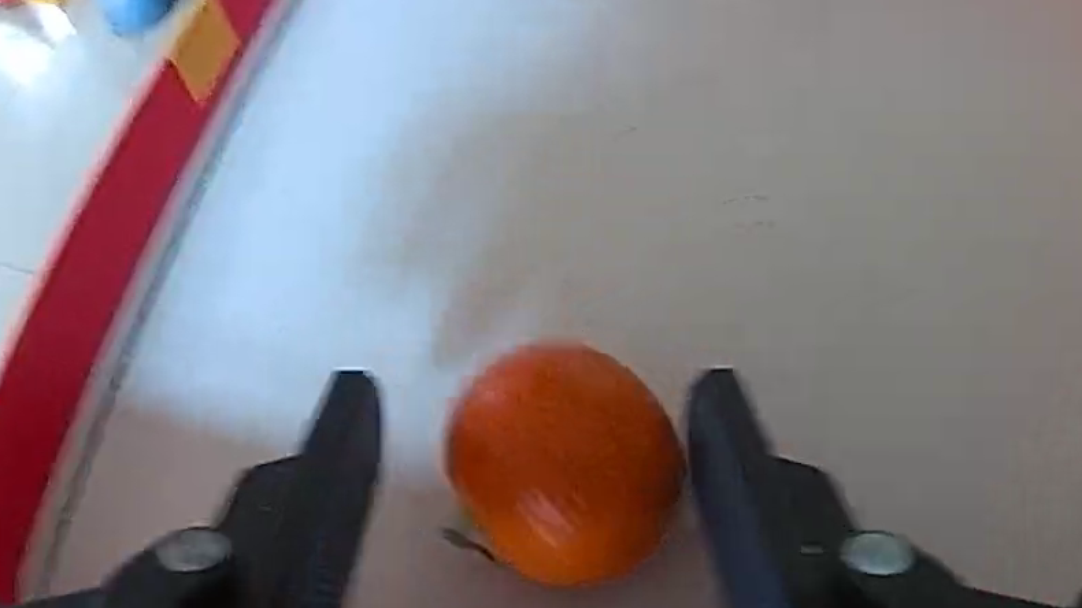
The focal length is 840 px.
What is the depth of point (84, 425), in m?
0.148
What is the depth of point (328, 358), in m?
0.154
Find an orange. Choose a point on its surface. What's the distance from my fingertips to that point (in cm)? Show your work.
Where the fingertips would meet: pixel (528, 403), depth ≈ 13.1 cm
Orange: pixel (563, 464), depth ≈ 10.2 cm
Forward = object depth − fingertip depth = 10.2 − 13.1 = -2.9 cm
Right of the fingertips ≈ 0.4 cm
Down from the fingertips ≈ 0.1 cm
Straight-line distance = √(forward² + right² + down²) = √((-2.9)² + 0.4² + 0.1²) = 2.9 cm
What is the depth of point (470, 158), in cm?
18.3
